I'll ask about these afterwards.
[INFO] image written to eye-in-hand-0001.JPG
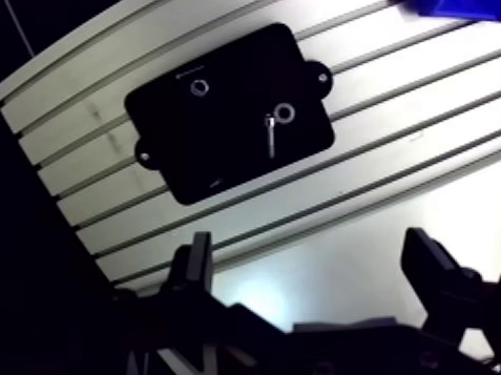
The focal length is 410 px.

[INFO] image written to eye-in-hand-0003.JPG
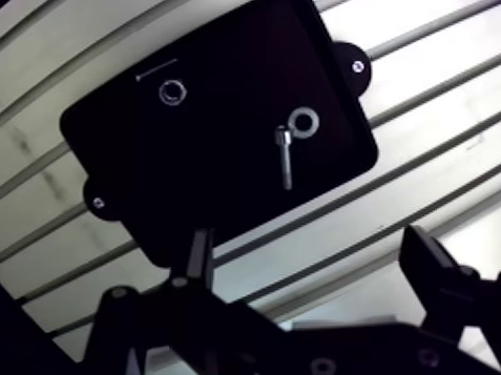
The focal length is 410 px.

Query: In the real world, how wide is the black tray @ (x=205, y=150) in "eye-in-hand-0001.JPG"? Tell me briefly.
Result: 5.9 in wide.
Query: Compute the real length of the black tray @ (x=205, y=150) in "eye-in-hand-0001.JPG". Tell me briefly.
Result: Roughly 9.4 in.
